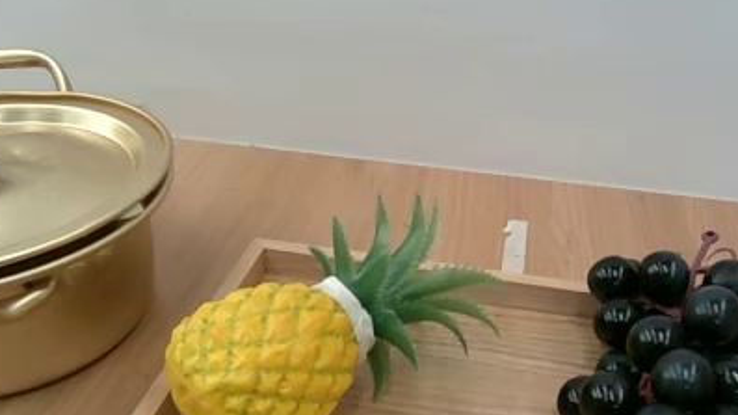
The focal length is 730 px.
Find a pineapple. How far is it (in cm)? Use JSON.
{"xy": [263, 360], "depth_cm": 23.4}
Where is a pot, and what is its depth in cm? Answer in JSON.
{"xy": [2, 274], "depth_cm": 25.0}
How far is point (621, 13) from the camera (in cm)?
41.1
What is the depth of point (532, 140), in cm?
46.5
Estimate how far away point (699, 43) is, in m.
0.414
